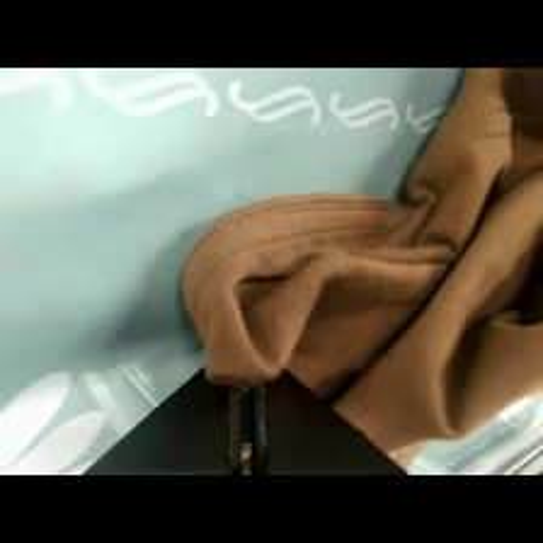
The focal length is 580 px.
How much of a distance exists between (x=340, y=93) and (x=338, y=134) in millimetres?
11

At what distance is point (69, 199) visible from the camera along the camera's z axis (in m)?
0.122

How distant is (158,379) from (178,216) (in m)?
0.048

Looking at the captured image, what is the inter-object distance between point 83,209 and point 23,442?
2.42 inches

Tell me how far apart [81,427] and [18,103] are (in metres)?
0.084

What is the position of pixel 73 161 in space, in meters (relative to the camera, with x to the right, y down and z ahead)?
(-0.037, -0.025, 0.119)

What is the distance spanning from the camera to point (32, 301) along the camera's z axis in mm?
128

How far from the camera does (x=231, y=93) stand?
0.136m

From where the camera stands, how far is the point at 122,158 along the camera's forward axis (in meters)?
0.126

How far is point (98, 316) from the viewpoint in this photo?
14.0 centimetres

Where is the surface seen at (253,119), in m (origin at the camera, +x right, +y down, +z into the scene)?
(0.000, -0.039, 0.143)

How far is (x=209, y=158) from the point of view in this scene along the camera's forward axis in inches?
5.50

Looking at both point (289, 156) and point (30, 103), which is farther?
point (289, 156)

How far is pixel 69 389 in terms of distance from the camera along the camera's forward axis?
0.475 feet

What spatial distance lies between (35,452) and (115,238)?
59 mm

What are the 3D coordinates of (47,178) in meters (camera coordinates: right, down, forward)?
(-0.042, -0.021, 0.118)

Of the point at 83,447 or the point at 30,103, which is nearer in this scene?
the point at 30,103

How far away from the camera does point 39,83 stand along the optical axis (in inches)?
4.30

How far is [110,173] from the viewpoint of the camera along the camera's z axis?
12.6 cm
